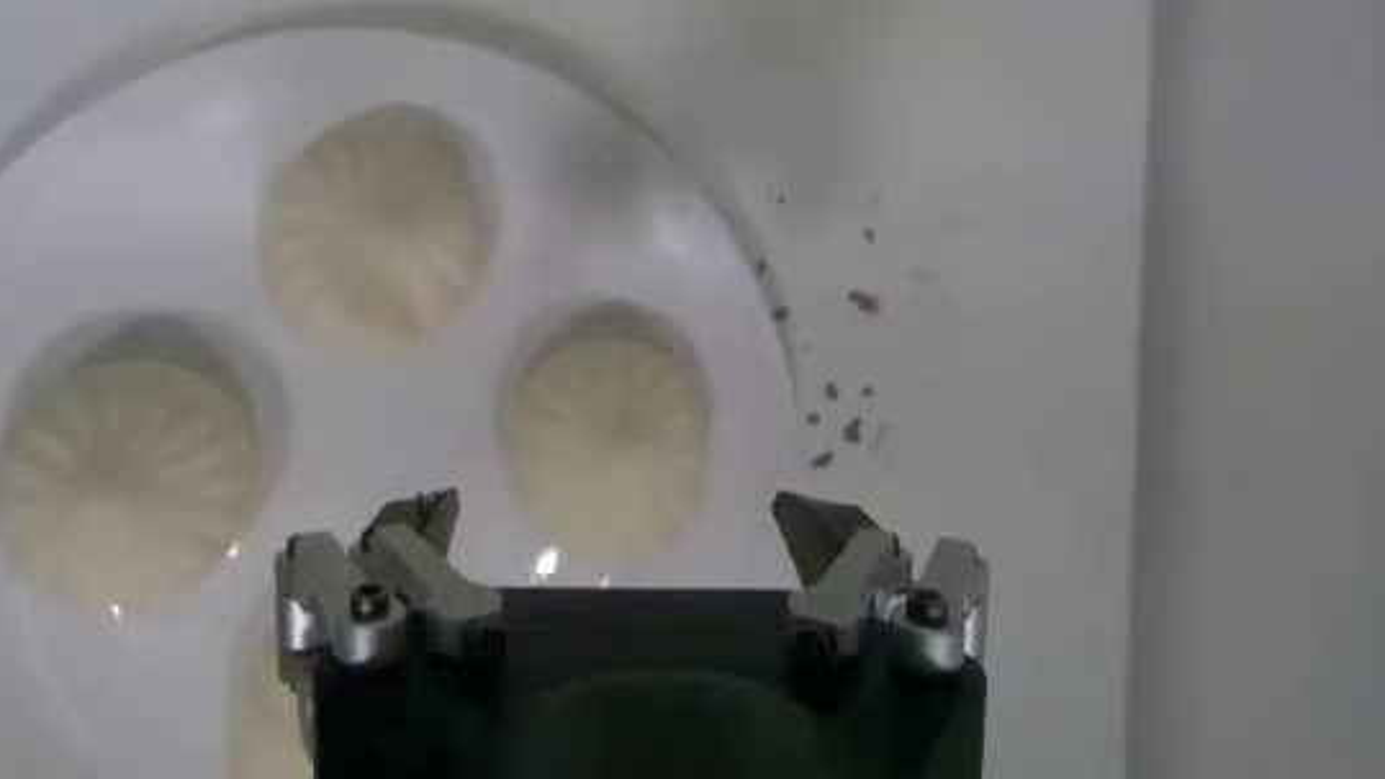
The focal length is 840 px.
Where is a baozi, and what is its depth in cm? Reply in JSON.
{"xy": [610, 425], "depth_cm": 33.5}
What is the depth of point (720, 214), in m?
0.355
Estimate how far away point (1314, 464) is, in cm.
37.4
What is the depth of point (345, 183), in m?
0.310
